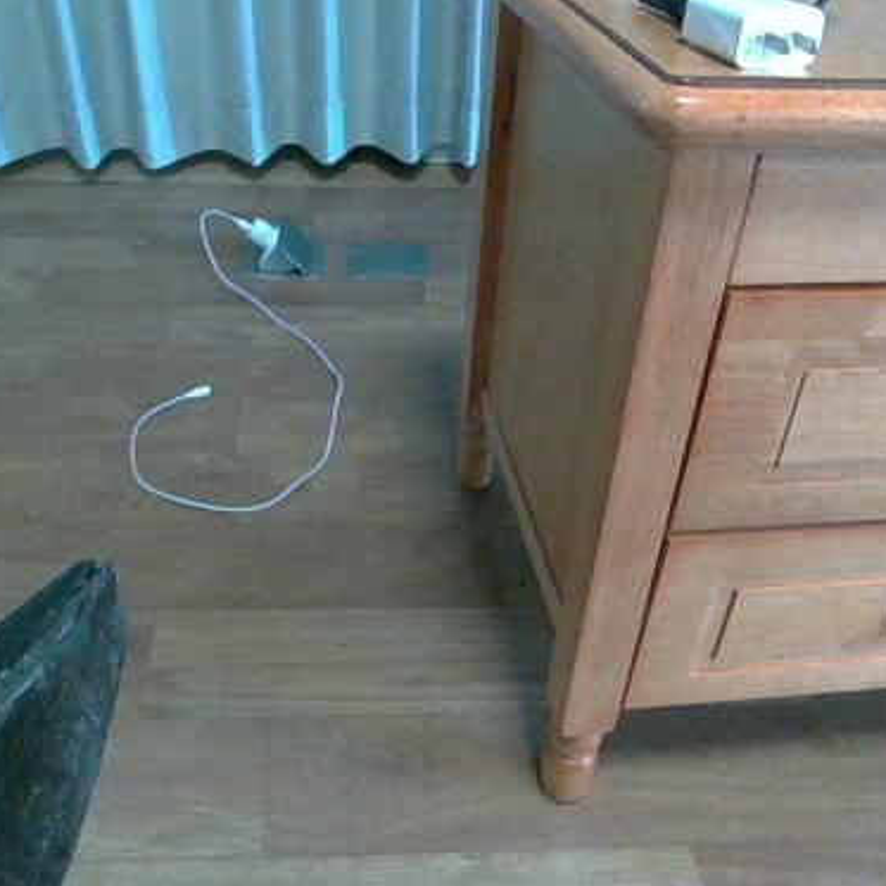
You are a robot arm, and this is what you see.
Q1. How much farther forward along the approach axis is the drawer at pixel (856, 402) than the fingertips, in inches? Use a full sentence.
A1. Moving straight along its axis, the tool tip reaches the level of the drawer at pixel (856, 402) after 13.5 inches.

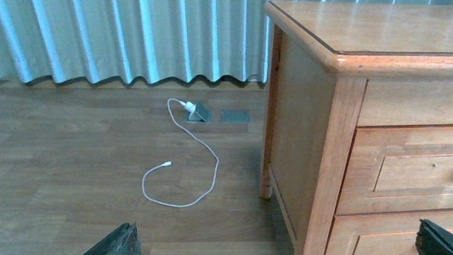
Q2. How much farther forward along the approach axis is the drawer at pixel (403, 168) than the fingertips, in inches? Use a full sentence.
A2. Moving straight along its axis, the tool tip reaches the level of the drawer at pixel (403, 168) after 13.2 inches.

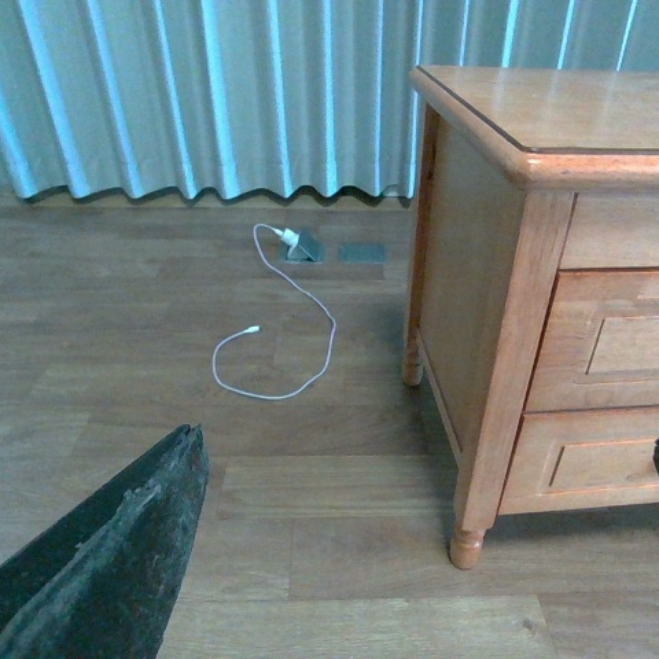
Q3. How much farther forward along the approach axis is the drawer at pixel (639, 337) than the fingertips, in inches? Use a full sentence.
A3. Moving straight along its axis, the tool tip reaches the level of the drawer at pixel (639, 337) after 13.2 inches.

